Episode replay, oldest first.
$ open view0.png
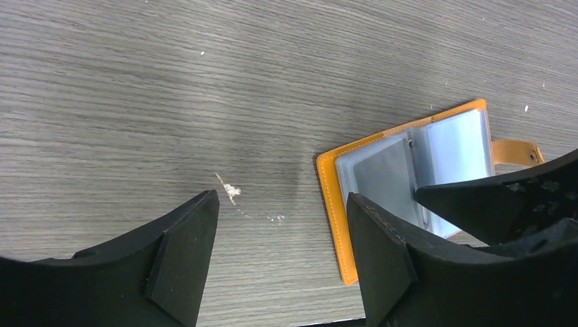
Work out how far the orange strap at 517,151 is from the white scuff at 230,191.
About 9.4 inches.

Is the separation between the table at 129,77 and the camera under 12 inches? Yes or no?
Yes.

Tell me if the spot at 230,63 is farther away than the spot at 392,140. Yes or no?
No.

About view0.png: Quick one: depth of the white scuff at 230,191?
It's roughly 7.5 inches from the lens.

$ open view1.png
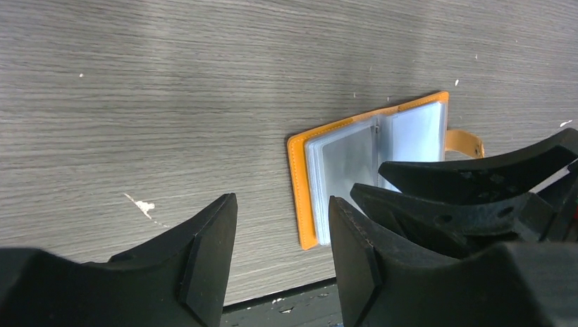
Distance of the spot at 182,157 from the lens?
7.5 inches, roughly.

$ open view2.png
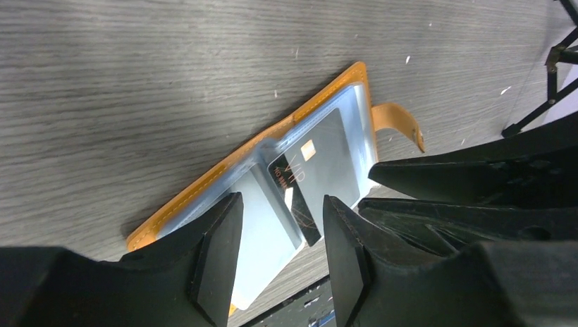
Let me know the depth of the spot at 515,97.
I'd estimate 15.9 inches.

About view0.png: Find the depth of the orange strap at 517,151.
Somewhere near 10.0 inches.

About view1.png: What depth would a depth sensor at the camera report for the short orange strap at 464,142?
Estimated at 11.3 inches.

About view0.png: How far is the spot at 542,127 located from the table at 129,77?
They're about 13.9 inches apart.

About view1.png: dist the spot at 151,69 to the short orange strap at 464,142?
Straight line: 10.8 inches.

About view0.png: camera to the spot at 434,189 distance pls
The camera is 8.5 inches from the spot at 434,189.

